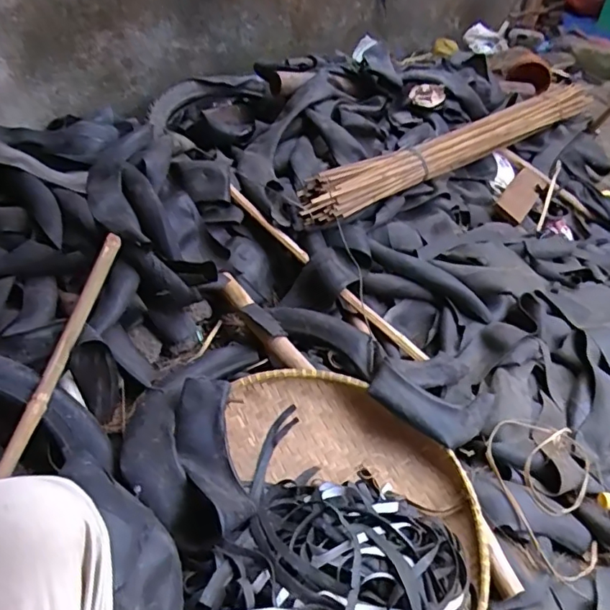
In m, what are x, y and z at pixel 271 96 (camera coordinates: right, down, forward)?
(-0.099, -0.617, 1.596)

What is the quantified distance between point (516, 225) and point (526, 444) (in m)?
0.712

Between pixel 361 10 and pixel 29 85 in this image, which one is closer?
pixel 29 85

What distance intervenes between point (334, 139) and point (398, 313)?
1.723 feet

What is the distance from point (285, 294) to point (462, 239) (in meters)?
0.507

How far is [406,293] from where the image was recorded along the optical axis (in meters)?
1.256

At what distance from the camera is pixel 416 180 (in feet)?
4.599

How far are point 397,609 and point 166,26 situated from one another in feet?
5.071

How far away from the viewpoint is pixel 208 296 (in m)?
1.144

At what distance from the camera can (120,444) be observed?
2.939 ft

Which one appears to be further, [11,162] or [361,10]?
[361,10]

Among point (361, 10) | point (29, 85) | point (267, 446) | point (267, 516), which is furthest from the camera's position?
point (361, 10)

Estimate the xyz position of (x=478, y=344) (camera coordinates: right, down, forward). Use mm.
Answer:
(390, 88, 1210)

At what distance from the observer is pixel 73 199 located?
43.33 inches

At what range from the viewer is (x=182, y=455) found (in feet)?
2.905

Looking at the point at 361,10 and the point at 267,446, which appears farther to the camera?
the point at 361,10

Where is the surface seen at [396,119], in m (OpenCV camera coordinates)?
(0.282, -0.569, 1.654)

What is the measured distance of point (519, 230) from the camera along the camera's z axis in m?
1.501

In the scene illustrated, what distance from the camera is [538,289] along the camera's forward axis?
131.9 centimetres

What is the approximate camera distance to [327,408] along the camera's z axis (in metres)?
1.003

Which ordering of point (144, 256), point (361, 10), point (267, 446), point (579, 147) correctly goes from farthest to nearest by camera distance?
point (361, 10), point (579, 147), point (144, 256), point (267, 446)

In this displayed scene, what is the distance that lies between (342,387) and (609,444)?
0.574 m

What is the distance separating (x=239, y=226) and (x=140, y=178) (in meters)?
0.241
